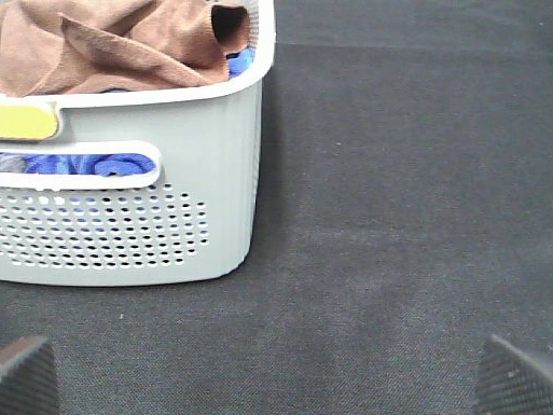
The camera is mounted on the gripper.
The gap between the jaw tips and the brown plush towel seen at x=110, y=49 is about 0.390 metres.
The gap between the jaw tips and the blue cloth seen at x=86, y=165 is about 0.247 metres.
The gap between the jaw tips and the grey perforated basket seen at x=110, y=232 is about 0.279 metres.
